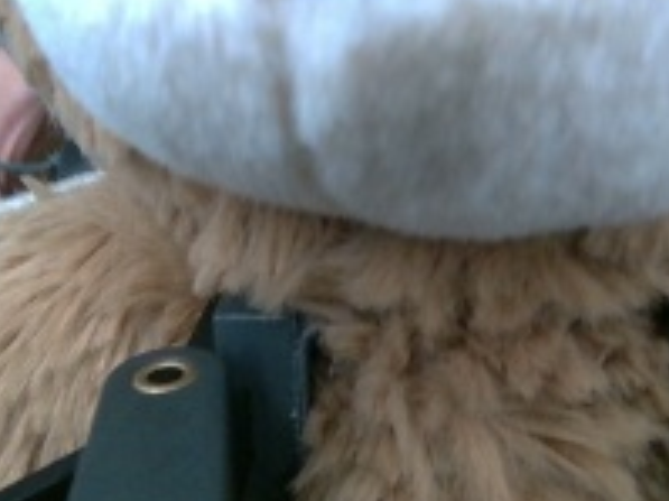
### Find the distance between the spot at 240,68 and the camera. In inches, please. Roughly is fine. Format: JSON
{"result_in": 3}

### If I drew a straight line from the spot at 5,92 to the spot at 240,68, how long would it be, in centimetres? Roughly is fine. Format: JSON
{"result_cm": 19}

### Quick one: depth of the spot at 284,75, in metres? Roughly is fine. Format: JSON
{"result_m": 0.07}

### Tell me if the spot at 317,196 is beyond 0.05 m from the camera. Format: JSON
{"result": true}

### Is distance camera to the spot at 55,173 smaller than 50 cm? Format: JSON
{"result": true}

